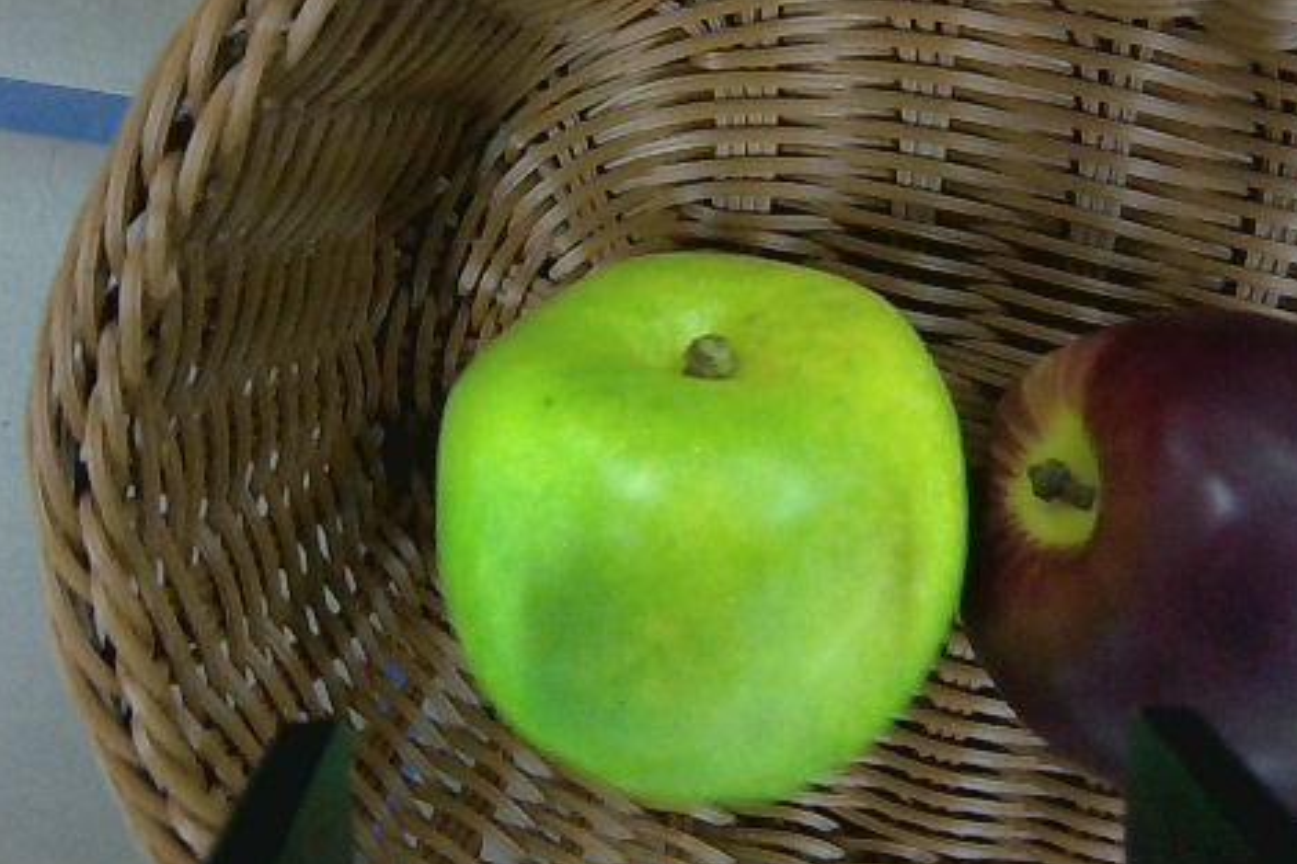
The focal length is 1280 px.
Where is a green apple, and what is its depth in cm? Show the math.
Position in the image: (633, 641)
Edges: (702, 252), (702, 804)
Apparent span = 804 − 252 = 552 px
Real span ≈ 8.5 cm
Distance = focal length × real span ÷ apparent span = 1280 × 8.5 ÷ 552 = 19.7 cm
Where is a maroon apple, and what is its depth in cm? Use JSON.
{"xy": [1240, 523], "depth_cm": 18.4}
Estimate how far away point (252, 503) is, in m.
0.21
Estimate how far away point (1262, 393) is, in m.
0.19
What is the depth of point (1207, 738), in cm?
13.5
